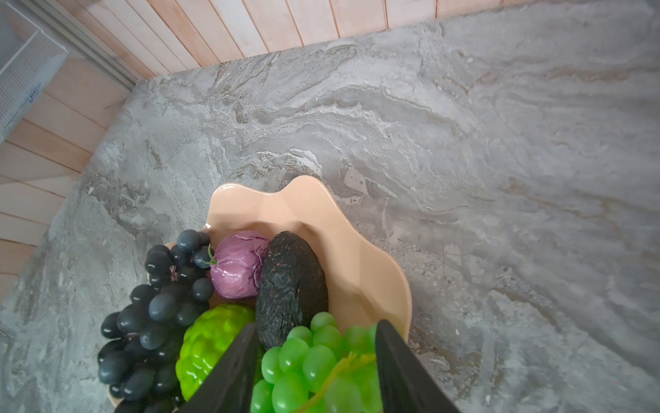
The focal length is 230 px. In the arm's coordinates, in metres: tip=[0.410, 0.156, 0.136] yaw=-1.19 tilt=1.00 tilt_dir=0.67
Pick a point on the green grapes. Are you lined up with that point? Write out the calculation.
Green grapes: at (303, 360)
Going straight down, the gripper lands at: (344, 331)
Offset right in the image ≈ -0.020 m
Offset up in the image ≈ -0.012 m
Image right, in the arm's axes = (cos(yaw), sin(yaw)) = (cos(-1.19), sin(-1.19)) = (0.372, -0.928)
Image up, in the arm's axes = (-sin(yaw), cos(yaw)) = (0.928, 0.372)
Move = offset right * image right + offset up * image up = -0.020 * (0.372, -0.928) + (-0.012) * (0.928, 0.372) = (-0.019, 0.014) m
Goal = tip + move = (0.410, 0.156) + (-0.019, 0.014) = (0.391, 0.170) m
Length of the move = sqrt((-0.019)^2 + 0.014^2) = 0.024 m
Lined up (within 0.02 m)? 0.024 >= 0.02, so no
